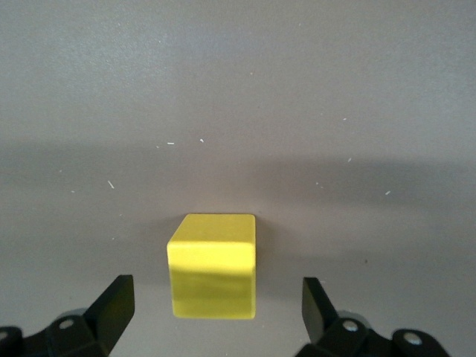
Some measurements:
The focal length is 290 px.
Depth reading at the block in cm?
Roughly 16.5 cm.
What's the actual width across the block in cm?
Roughly 5.1 cm.
